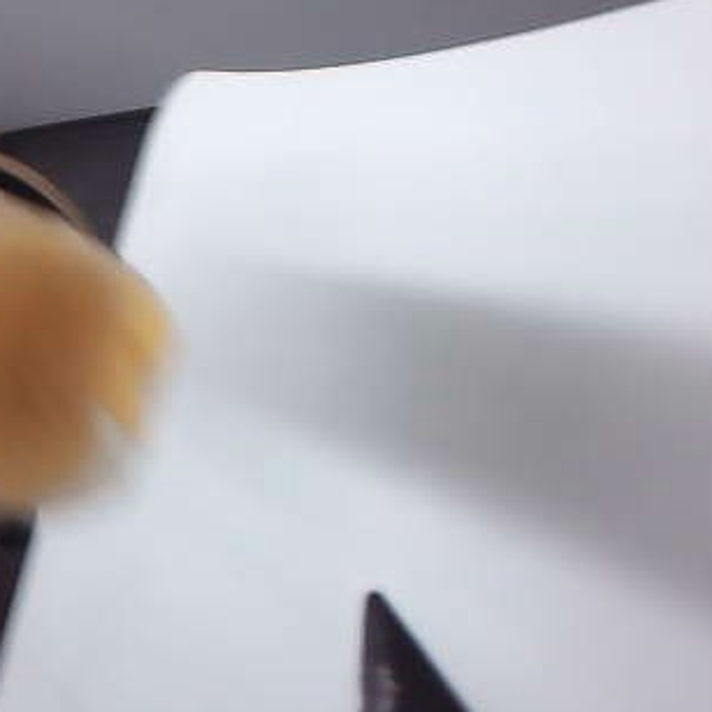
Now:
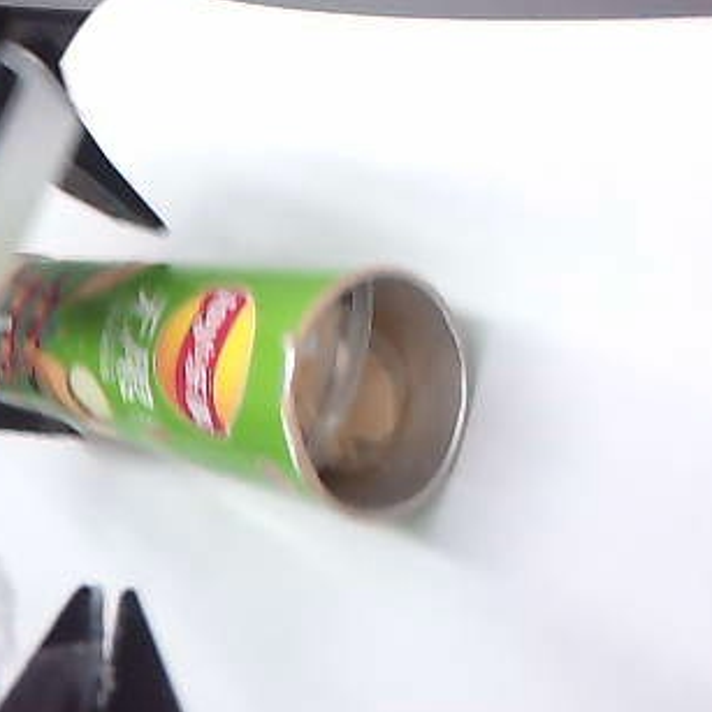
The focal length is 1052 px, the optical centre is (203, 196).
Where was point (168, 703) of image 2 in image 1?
on the gripper
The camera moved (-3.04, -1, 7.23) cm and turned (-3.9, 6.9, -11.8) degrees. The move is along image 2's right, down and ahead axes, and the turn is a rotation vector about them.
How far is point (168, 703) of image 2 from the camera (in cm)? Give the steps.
Match in image 1: it moves with the camera, so can't triangulate
Estimated depth ~ 8.1 cm
